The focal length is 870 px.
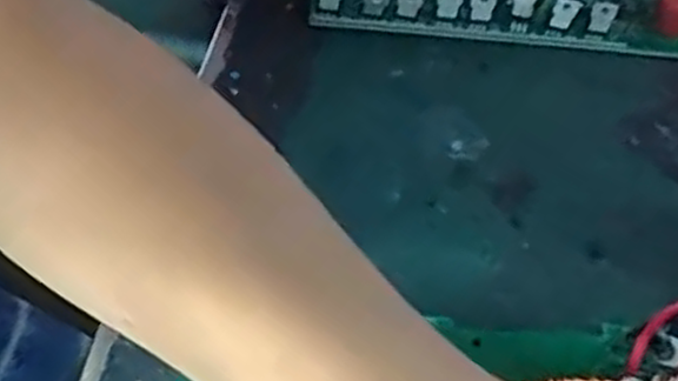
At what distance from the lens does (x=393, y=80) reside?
34.2 centimetres

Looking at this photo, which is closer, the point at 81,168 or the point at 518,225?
the point at 81,168

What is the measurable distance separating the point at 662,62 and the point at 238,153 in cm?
20.4

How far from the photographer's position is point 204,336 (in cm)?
19.5

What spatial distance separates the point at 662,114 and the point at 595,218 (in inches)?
2.24

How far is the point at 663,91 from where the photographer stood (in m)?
0.34

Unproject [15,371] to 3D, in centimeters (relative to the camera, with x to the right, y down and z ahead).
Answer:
(-15.6, 8.7, 43.0)

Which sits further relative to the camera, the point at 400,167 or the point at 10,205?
the point at 400,167

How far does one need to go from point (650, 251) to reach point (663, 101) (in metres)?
0.07

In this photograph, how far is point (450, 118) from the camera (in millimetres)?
333

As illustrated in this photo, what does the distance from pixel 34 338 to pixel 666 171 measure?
0.31m

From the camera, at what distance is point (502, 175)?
0.32 m

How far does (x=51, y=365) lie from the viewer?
0.44 metres

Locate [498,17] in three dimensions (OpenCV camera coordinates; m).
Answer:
(0.066, -0.072, 0.355)

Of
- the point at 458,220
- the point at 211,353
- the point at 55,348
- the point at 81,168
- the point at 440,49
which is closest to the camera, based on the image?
the point at 211,353

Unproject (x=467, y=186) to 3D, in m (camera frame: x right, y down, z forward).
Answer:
(0.047, -0.002, 0.317)

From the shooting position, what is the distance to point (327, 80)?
0.34 meters

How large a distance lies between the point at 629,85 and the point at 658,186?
0.05 metres

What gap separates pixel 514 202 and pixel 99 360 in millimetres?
151

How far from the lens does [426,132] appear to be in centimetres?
32.9

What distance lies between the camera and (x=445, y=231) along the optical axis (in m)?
0.31

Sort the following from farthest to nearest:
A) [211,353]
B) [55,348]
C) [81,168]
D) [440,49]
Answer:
[55,348] → [440,49] → [81,168] → [211,353]

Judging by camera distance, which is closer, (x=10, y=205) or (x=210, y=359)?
(x=210, y=359)
